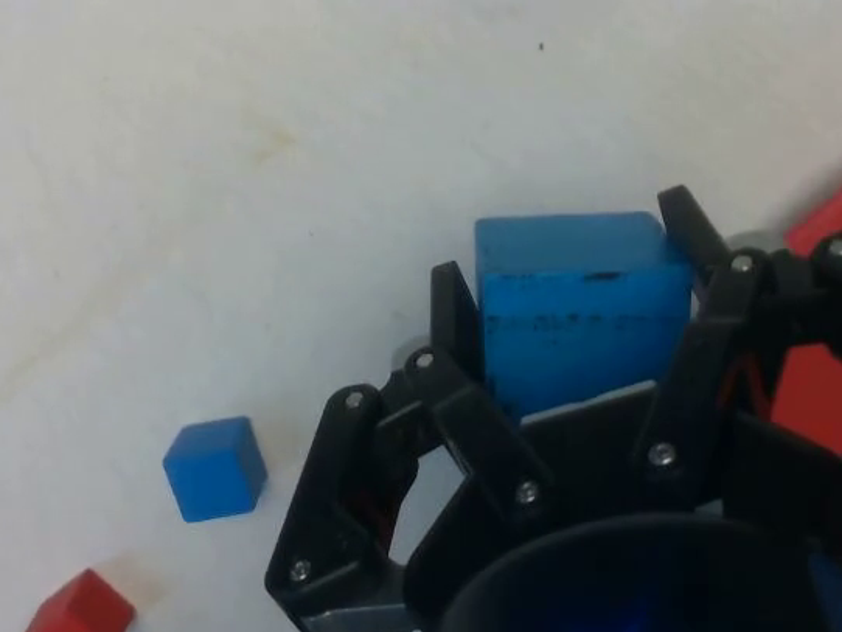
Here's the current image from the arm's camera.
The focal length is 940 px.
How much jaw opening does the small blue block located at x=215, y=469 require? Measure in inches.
Roughly 1.5 inches.

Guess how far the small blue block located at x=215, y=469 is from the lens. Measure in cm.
Roughly 36.0 centimetres.

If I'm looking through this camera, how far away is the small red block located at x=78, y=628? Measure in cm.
Roughly 39.1 centimetres.

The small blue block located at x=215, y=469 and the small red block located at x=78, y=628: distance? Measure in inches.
Roughly 3.8 inches.

